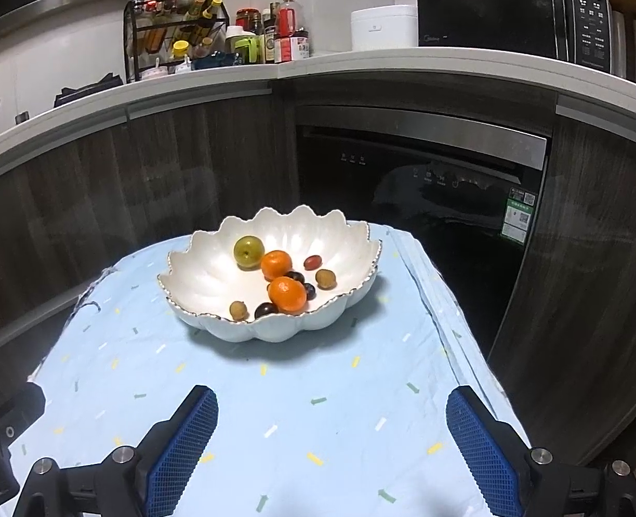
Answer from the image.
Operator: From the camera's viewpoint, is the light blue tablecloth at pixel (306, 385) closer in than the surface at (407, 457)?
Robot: No
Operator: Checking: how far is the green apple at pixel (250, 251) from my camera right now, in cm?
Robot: 46.6 cm
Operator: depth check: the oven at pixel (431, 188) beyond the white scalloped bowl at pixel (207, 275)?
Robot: Yes
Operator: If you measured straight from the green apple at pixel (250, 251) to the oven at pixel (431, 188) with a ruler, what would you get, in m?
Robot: 0.334 m
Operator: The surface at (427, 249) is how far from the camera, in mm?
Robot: 605 mm
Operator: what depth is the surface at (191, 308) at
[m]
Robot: 0.379 m
